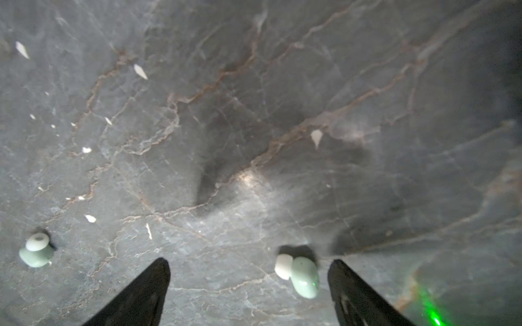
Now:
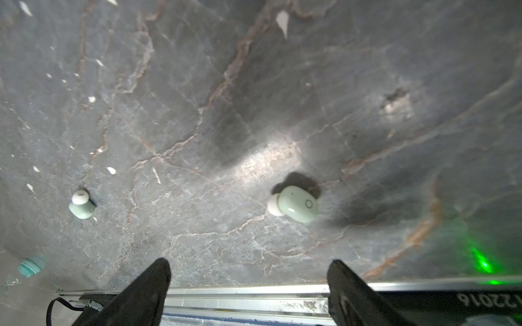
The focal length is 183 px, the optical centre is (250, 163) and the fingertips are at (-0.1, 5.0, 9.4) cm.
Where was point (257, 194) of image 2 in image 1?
[260, 261]
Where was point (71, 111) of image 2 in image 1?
[53, 155]
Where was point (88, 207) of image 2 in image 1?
[46, 253]
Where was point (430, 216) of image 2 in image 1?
[409, 294]
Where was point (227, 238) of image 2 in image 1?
[218, 295]
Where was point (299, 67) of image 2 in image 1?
[323, 172]
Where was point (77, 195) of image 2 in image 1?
[34, 239]
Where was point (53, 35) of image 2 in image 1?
[54, 83]
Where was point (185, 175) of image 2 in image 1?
[184, 235]
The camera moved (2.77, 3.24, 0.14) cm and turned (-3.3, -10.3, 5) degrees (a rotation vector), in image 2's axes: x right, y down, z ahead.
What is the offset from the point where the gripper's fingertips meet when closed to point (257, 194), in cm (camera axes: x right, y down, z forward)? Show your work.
In image 1: (260, 261)
Lens distortion: small
With the camera's turn undone = (260, 261) rotated by (3.3, 10.3, -5) degrees = (301, 248)
Disparity in y = 248 - 194 = 54 px
Pixels from centre = 248 - 163 = 85 px
Depth = (focal length * move down - pixels from centre * move ahead) / disparity = (183 * 3.24 - 85 * 0.14) / 54 = (592.92 - 11.9) / 54 = 581.02 / 54 = 10.8 cm
Right of the camera = (x - centre x) * depth / focal length = (257 - 250) * 10.8 / 183 = 0.4 cm
Down from the camera = (y - centre y) * depth / focal length = (194 - 163) * 10.8 / 183 = 1.8 cm
From the fingertips = (right, down, depth) - fingertips = (0.4, 1.8, 10.8) - (-0.1, 5.0, 9.4) = (0.5, -3.2, 1.4) cm
Would the fingertips close on that exact spot? no
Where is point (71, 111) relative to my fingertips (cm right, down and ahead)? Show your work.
In image 1: (53, 155)
Lens distortion: small
With the camera's turn undone = (53, 155) rotated by (3.3, 10.3, -5) degrees = (112, 160)
Disparity in y = 160 - 111 = 49 px
Pixels from centre = 160 - 163 = -3 px
Depth = (focal length * move down - pixels from centre * move ahead) / disparity = (183 * 3.24 - (-3) * 0.14) / 49 = (592.92 - (-0.42)) / 49 = 593.34 / 49 = 12.1 cm
Right of the camera = (x - centre x) * depth / focal length = (71 - 250) * 12.1 / 183 = -11.8 cm
Down from the camera = (y - centre y) * depth / focal length = (111 - 163) * 12.1 / 183 = -3.4 cm
From the fingertips = (right, down, depth) - fingertips = (-11.8, -3.4, 12.1) - (-0.1, 5.0, 9.4) = (-11.7, -8.4, 2.7) cm
Would the fingertips close on that exact spot? no
